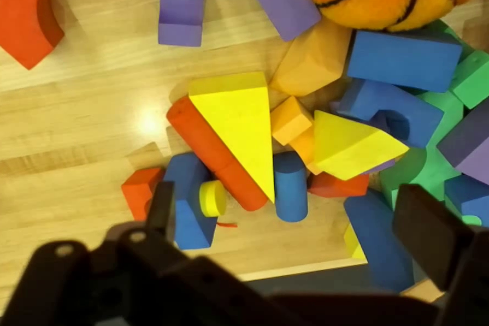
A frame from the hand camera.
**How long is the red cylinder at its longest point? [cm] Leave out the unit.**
15.4

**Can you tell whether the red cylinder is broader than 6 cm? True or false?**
false

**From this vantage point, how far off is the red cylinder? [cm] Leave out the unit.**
41.7

